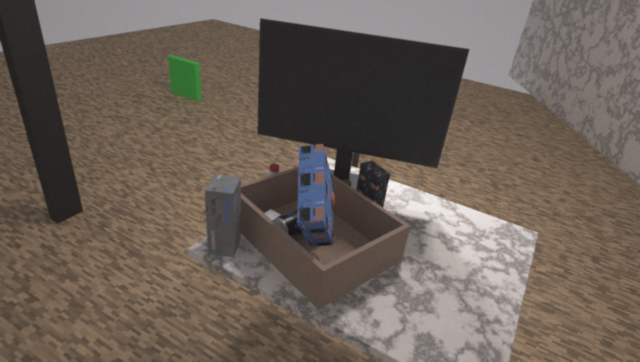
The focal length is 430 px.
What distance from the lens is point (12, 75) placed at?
5.850ft

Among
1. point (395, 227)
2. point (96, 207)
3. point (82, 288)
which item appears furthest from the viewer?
point (96, 207)

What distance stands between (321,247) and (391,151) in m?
0.41

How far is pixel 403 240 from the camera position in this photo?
1115 millimetres

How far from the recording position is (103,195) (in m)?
2.41

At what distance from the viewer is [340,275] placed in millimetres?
984

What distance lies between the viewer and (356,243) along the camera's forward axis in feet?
3.95

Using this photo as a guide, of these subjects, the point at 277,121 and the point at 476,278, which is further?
the point at 277,121

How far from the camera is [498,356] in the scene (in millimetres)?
924

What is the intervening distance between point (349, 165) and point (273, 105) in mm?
321

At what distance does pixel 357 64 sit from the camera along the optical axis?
1.26 metres

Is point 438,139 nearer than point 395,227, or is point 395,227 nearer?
point 395,227

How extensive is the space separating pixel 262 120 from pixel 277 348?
0.88 m

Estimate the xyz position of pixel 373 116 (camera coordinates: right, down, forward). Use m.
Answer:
(0.168, -0.201, 1.325)

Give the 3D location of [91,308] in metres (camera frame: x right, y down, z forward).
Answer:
(-0.928, 0.520, 1.729)

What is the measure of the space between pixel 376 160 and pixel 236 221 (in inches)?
65.28

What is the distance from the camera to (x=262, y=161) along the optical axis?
2931mm
